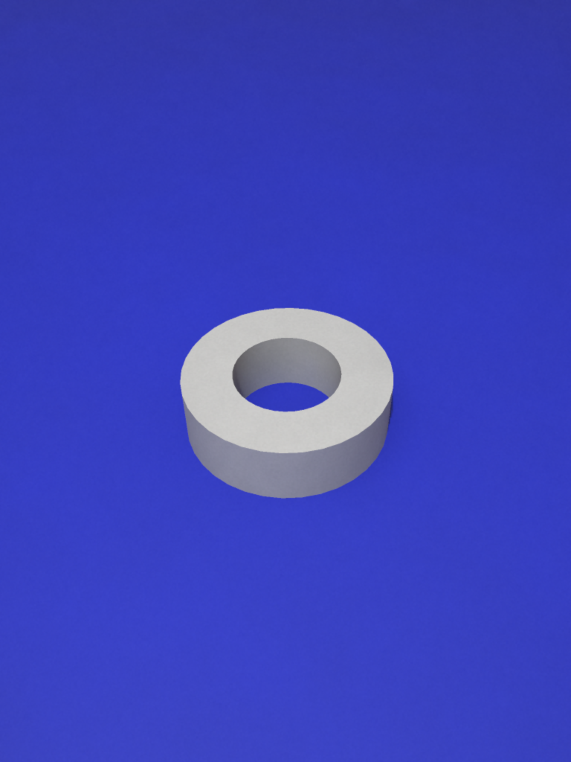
(1) What is the distance between the point at (243, 93) and the point at (259, 350), measured point to point in centimetres?
Solution: 24.9
(2) Tell me the distance from the viewpoint to the point at (245, 379). Report lengths in centimetres.
Solution: 22.1
(3) Find the distance between the point at (243, 93) and the camera. Report lengths in centimetres.
Solution: 41.0
(4) the point at (502, 401) further than 10 cm from cam
(Y/N)
Solution: Y
